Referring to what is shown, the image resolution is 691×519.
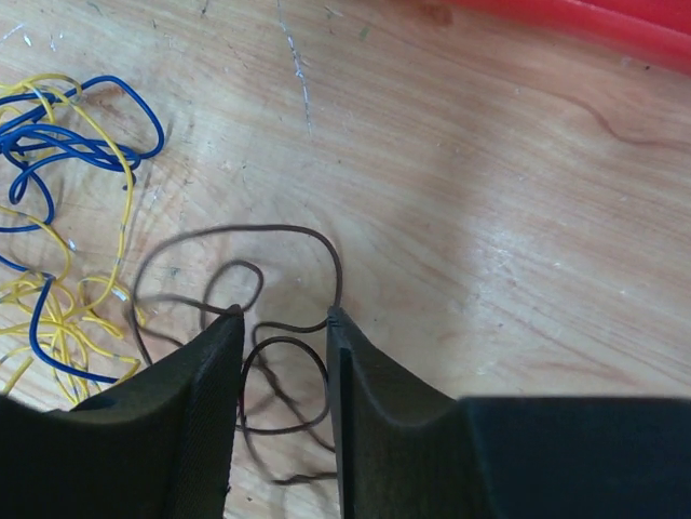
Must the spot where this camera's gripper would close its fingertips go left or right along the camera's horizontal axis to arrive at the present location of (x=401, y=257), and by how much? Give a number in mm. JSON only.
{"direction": "right", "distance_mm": 36}

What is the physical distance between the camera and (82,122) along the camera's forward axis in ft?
0.511

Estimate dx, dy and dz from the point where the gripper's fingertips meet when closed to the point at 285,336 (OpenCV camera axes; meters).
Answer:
(-0.002, 0.008, 0.009)

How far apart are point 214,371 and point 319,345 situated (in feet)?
0.220

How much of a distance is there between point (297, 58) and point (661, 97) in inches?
3.92

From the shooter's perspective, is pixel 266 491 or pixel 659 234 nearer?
pixel 659 234

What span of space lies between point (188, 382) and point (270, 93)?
9.7cm

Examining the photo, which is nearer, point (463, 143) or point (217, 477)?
point (217, 477)

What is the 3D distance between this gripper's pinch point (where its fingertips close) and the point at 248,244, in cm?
2.8

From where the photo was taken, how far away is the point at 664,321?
13.7 cm

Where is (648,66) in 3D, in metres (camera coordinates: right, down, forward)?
(0.078, -0.050, 0.127)

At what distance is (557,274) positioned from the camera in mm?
139

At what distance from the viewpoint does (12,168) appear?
0.540 feet

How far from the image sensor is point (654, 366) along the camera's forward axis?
0.139 metres

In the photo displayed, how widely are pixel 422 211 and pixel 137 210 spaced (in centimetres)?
9.8

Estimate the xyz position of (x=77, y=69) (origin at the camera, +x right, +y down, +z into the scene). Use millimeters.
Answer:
(-94, -66, 154)

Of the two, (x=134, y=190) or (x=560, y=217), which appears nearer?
(x=560, y=217)

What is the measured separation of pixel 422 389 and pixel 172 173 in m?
0.114

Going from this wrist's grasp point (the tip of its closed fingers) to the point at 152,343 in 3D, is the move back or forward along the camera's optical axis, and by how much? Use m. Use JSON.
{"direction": "forward", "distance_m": 0.019}

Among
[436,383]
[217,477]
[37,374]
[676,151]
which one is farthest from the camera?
[37,374]

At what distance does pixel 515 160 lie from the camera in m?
0.136

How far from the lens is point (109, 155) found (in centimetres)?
14.0

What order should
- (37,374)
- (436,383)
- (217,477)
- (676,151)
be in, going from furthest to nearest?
(37,374)
(436,383)
(676,151)
(217,477)

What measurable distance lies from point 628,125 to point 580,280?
0.043 m

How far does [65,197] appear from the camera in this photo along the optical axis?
16.3cm

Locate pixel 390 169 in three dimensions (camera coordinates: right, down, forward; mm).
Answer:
(13, -27, 142)

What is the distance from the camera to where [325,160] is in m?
0.145
